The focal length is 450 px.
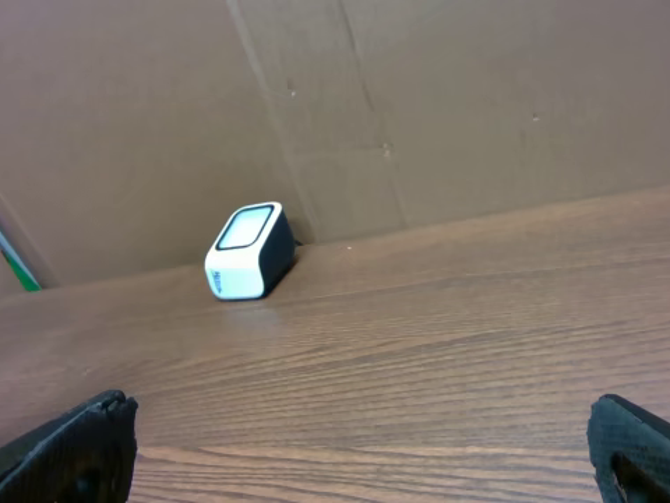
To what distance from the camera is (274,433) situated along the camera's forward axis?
0.368m

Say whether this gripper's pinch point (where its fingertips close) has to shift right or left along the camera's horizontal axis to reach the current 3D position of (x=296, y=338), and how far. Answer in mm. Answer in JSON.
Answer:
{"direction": "left", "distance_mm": 47}

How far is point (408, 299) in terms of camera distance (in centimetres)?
47.9

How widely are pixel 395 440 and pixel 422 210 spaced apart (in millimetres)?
375

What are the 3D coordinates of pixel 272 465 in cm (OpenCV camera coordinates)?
(-4.5, 15.8, 33.8)

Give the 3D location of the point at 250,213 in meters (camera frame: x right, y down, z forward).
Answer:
(-0.117, -0.054, 0.649)

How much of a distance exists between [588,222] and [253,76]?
463mm

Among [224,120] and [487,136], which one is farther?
[224,120]

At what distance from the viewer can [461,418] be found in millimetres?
316

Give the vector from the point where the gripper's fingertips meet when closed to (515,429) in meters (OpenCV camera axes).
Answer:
(0.113, 0.084, 0.197)

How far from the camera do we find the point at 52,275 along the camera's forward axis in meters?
1.007

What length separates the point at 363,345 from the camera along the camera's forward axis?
43.1 centimetres

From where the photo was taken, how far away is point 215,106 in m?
0.659

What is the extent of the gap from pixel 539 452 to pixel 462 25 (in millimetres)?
448

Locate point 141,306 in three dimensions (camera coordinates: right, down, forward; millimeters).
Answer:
(-289, 83, 706)

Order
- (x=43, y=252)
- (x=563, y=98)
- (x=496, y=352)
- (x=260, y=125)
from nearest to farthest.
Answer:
(x=496, y=352) < (x=563, y=98) < (x=260, y=125) < (x=43, y=252)

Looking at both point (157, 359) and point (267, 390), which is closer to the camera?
point (267, 390)

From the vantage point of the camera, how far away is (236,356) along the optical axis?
1.606 feet

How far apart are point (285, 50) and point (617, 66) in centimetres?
39.5

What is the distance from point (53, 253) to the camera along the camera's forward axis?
3.165 feet

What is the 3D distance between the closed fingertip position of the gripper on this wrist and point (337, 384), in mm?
311

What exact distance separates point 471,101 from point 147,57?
45.5 cm

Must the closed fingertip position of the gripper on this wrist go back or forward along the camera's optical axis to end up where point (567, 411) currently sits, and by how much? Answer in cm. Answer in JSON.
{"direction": "forward", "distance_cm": 19.5}

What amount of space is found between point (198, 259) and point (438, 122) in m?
0.484

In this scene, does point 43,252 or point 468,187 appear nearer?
point 468,187

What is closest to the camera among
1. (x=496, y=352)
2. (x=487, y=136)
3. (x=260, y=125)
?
(x=496, y=352)

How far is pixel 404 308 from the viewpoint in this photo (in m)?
0.467
